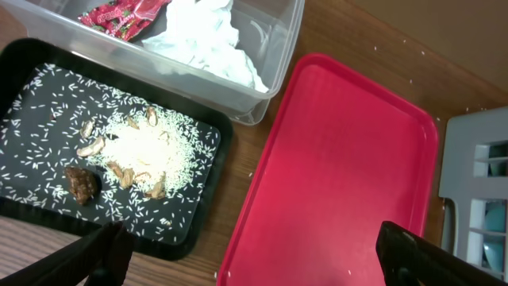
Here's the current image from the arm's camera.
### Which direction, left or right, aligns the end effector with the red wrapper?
left

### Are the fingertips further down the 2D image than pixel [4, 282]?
no

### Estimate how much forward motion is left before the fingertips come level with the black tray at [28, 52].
24.9 cm

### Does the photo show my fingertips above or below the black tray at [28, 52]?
below

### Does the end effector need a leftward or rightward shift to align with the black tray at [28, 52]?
left

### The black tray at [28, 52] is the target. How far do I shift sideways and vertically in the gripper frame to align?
left 26.9 cm and up 3.6 cm

